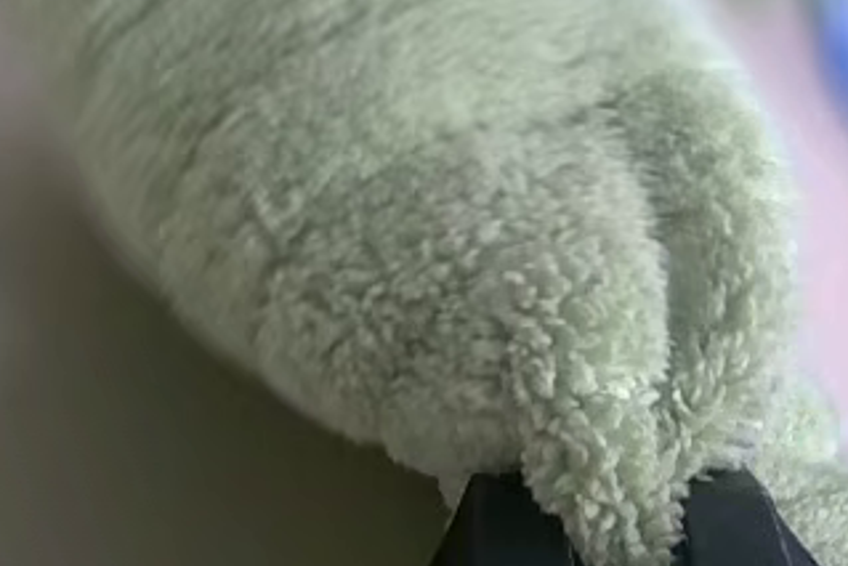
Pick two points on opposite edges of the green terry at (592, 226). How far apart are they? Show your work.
Real span ≈ 4.8 cm
Edges: (309, 416), (759, 114)
Span in the image = √((759 − 309)² + (416 − 114)²) = 542 px
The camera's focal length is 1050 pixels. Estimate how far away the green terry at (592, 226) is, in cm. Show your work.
Distance = focal length × real span ÷ span in the image = 1050 × 4.8 ÷ 542 = 9.3 cm
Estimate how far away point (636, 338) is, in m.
0.07
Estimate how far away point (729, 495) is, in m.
0.07
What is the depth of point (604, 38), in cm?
9.6
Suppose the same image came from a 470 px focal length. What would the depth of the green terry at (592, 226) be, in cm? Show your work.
Distance = focal length × real span ÷ span in the image = 470 × 4.8 ÷ 542 = 4.2 cm
